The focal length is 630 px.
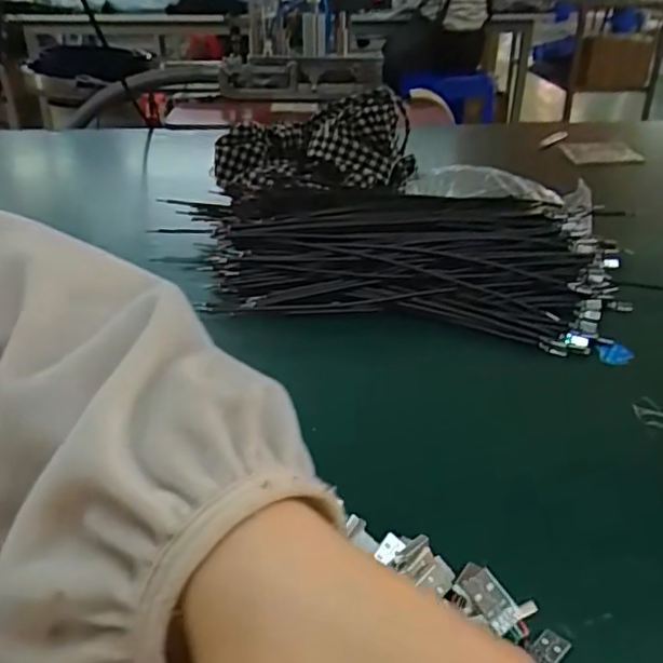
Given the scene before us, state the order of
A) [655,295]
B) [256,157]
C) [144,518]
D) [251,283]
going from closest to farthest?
[144,518], [655,295], [251,283], [256,157]

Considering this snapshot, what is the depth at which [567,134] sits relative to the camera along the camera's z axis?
72.3cm

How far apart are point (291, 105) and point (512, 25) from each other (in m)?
0.609

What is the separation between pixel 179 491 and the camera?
146 mm

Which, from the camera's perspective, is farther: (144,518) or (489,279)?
(489,279)

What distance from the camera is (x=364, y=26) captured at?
1419 millimetres

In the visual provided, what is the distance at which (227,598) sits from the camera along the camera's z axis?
138 mm

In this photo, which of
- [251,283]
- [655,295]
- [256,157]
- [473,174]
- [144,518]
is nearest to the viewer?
[144,518]

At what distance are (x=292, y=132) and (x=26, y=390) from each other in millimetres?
571

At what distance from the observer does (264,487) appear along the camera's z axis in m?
0.151

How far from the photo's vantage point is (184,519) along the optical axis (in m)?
0.143

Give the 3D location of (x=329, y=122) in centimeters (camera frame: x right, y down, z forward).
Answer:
(-0.2, -21.2, 64.1)

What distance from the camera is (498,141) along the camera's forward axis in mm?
751

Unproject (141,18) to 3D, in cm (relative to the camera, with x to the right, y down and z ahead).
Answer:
(-57.1, -94.2, 190.2)

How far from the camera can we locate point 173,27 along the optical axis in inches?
75.77

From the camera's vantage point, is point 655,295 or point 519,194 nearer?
point 655,295

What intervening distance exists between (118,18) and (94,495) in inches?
85.98

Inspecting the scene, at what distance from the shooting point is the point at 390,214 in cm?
53.4

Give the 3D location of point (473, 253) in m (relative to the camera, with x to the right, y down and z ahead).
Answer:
(0.111, -0.061, 0.495)

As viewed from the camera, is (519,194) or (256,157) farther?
(256,157)

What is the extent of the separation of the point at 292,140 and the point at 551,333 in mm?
380

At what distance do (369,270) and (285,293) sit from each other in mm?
72

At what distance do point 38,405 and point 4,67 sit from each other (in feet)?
7.670
